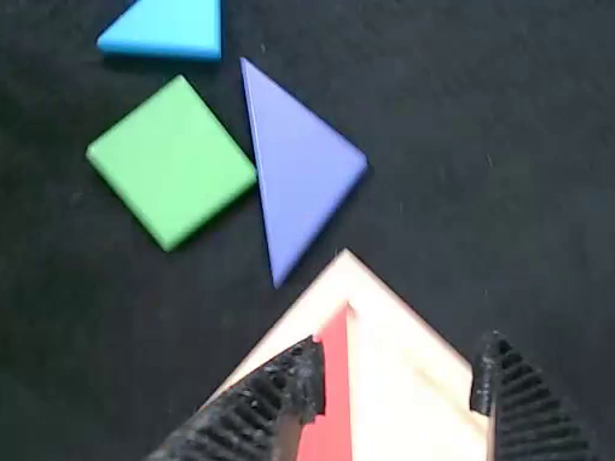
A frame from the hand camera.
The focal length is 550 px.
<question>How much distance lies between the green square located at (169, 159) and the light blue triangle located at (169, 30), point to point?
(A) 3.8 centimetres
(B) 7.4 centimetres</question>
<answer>A</answer>
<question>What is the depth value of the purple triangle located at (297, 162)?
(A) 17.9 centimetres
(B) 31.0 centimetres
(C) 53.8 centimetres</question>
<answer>A</answer>
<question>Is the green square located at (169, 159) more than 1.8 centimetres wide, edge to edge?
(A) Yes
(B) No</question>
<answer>A</answer>
